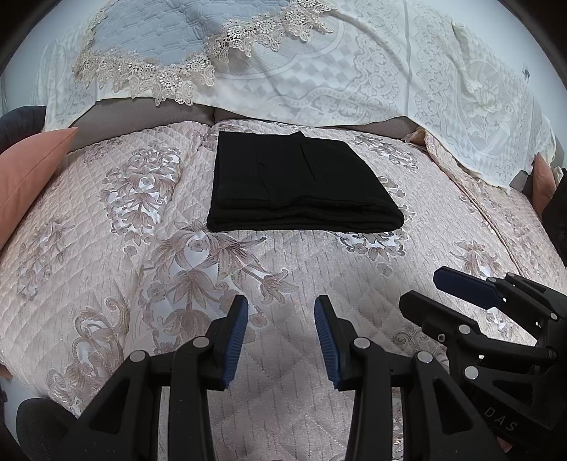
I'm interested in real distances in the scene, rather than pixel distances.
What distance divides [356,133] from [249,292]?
462 mm

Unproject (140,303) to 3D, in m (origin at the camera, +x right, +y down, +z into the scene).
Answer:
(-0.129, 0.056, 0.166)

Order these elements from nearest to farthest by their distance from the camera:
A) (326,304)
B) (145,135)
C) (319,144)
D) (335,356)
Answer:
(335,356)
(326,304)
(319,144)
(145,135)

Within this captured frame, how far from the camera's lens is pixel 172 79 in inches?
13.69

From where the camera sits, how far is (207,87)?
1.283ft

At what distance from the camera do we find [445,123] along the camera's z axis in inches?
16.23

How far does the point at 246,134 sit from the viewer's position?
0.290 metres

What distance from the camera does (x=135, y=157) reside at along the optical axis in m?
0.332

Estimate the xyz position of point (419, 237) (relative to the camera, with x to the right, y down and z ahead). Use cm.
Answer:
(17.6, -0.8, 23.3)

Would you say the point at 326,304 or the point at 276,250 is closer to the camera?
the point at 326,304

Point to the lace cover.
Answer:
(354, 71)

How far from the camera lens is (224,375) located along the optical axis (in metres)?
0.067

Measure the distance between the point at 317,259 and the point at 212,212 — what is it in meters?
0.111

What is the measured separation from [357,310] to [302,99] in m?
0.444

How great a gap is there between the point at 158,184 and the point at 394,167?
0.415 m

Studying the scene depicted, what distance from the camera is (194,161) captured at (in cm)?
33.2

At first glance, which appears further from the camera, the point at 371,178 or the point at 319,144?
the point at 319,144

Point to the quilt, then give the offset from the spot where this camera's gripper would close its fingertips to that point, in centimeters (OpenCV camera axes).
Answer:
[284, 270], offset (0.4, -1.1, 6.3)

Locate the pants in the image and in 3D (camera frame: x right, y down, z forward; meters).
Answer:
(301,184), at (0.023, -0.061, 0.221)

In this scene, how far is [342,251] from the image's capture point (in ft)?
0.690
